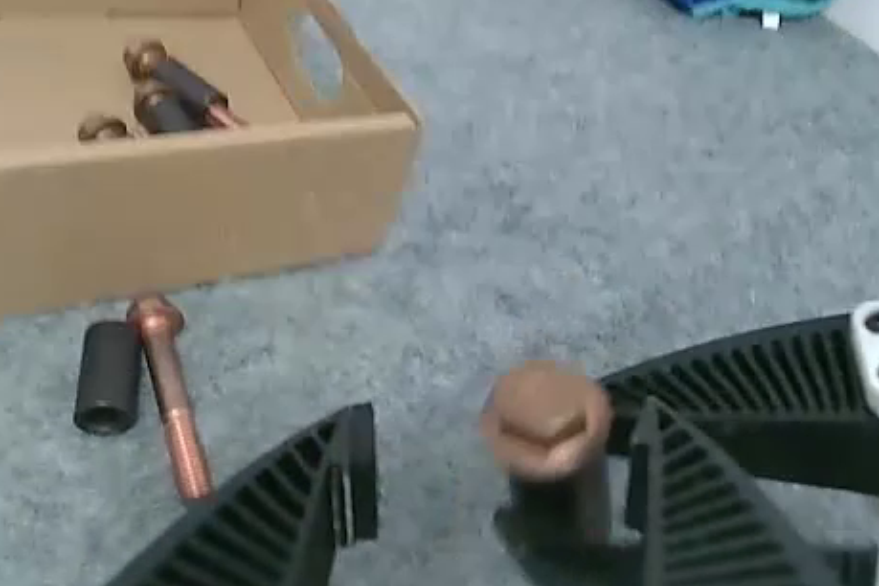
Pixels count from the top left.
The width across the copper hex-head bolt seen at x=544, y=422 works out to 18 millimetres.
